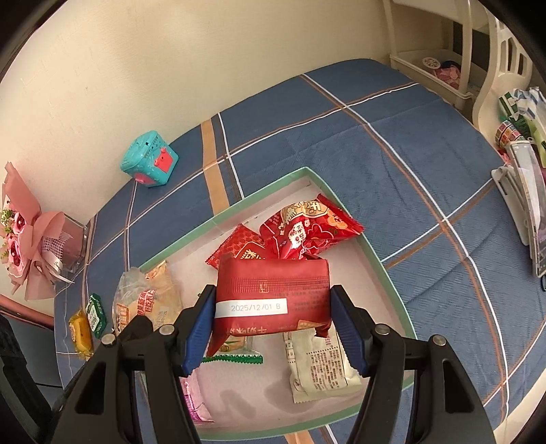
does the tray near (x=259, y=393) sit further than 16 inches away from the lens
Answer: no
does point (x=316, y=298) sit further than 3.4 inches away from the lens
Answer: yes
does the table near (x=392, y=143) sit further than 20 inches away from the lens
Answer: no
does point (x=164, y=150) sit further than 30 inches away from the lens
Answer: no
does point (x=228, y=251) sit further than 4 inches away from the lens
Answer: yes
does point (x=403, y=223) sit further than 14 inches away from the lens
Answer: no
